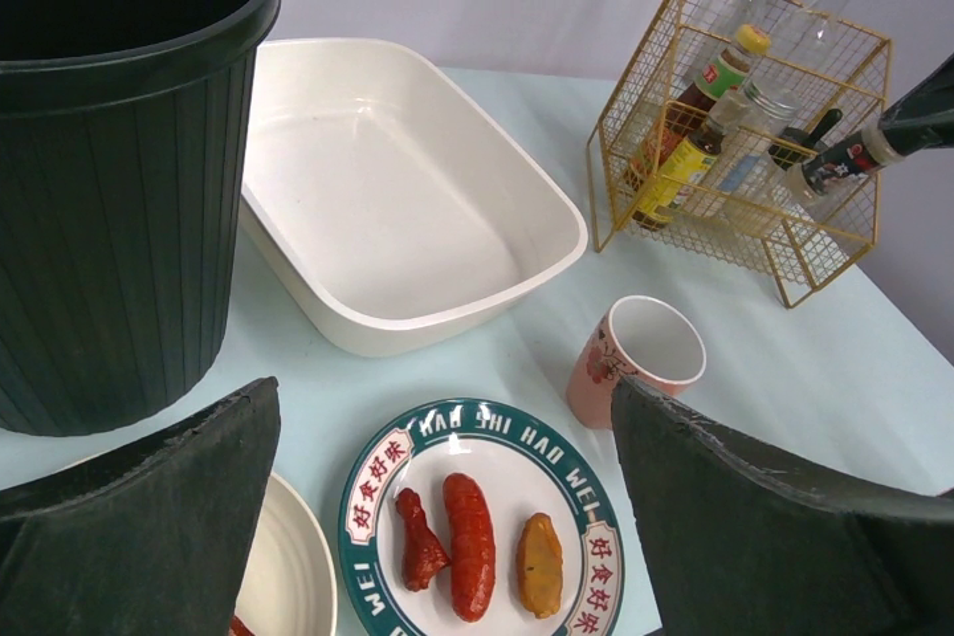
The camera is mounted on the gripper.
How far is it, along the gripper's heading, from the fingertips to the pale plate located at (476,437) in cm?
About 13.0 cm
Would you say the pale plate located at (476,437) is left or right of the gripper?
Right
